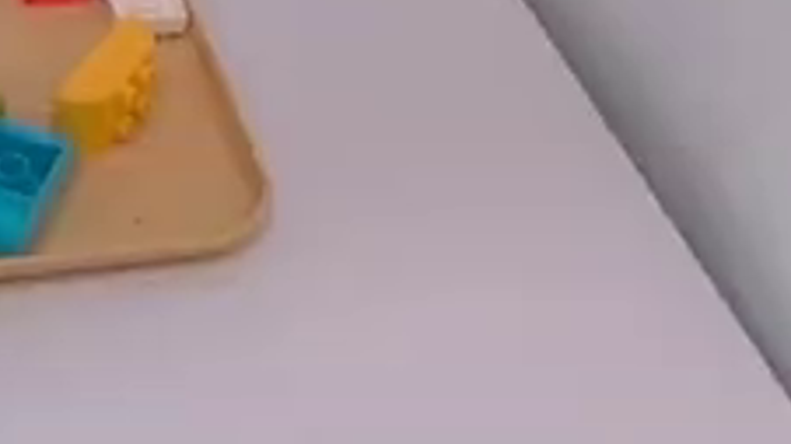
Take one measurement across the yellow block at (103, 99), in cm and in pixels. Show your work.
Physical span ≈ 5.1 cm
Opposite edges: (69, 134), (156, 48)
Span in pixels = √((156 - 69)² + (134 - 48)²) = 122 px
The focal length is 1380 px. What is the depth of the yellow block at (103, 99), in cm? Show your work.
Distance = focal length · physical span / span in pixels = 1380 · 5.1 / 122 = 57.7 cm
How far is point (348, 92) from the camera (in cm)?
61.4
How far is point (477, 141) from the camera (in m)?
0.610
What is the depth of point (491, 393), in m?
0.512
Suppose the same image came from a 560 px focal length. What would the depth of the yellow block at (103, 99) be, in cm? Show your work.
Distance = focal length · physical span / span in pixels = 560 · 5.1 / 122 = 23.4 cm
